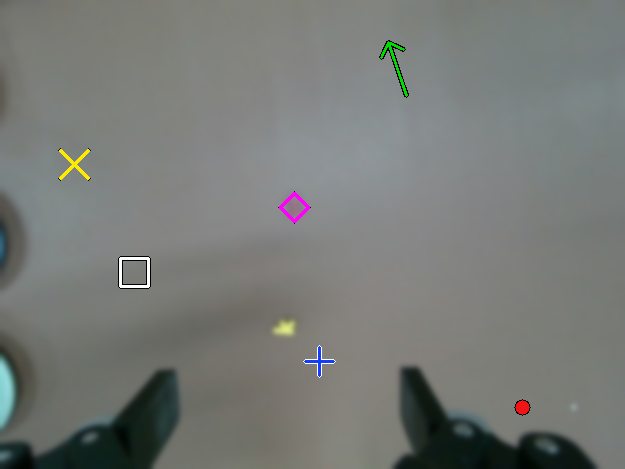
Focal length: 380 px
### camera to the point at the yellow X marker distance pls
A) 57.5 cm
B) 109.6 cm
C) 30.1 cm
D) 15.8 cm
A

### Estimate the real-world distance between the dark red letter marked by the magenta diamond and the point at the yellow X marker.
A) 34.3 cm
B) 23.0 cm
A

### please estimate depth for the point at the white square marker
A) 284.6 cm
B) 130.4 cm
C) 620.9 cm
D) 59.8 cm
D

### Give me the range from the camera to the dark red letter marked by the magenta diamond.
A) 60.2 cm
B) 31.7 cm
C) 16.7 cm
A

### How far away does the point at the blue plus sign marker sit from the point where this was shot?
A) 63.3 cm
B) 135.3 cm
A

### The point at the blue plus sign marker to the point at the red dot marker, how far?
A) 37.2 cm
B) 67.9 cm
A

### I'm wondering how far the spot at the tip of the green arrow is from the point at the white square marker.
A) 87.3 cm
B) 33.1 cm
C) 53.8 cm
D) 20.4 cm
C

